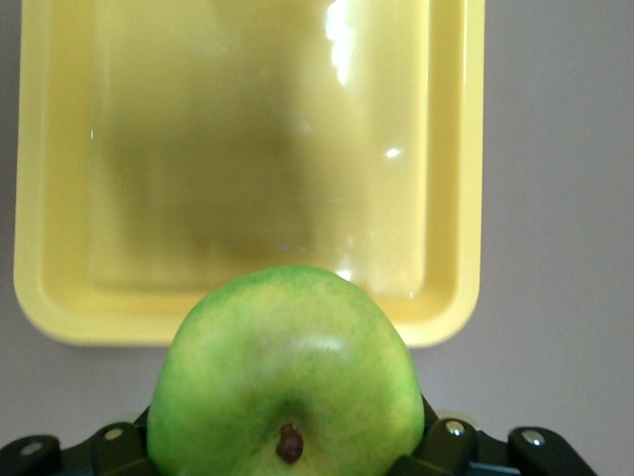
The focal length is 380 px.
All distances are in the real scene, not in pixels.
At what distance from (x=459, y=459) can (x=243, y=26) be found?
0.25m

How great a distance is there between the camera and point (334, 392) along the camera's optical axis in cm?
9.4

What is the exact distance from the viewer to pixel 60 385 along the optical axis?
234mm

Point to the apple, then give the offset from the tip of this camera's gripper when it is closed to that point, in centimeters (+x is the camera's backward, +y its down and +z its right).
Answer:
(287,367), offset (7.0, -2.8, 0.3)

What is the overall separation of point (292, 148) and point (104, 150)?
4.56 inches

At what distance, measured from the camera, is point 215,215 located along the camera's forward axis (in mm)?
238

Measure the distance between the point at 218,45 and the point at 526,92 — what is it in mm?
207

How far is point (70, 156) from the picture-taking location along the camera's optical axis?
0.22 metres

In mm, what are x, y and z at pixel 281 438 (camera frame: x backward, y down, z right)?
(-96, 50, -9)

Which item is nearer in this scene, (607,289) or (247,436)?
(247,436)

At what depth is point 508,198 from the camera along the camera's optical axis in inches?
10.08

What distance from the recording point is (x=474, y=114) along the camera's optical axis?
225 mm

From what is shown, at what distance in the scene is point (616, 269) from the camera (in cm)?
26.0

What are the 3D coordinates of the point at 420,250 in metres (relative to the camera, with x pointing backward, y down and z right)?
(-0.247, 0.007, 0.065)

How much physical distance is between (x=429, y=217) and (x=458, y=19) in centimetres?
12.1

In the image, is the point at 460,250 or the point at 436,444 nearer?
the point at 436,444

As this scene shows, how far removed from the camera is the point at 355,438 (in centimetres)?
9.5

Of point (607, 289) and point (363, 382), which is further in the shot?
point (607, 289)

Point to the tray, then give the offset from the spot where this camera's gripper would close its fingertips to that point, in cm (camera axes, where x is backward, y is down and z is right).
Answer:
(456, 198), offset (-6.5, -8.4, 9.2)
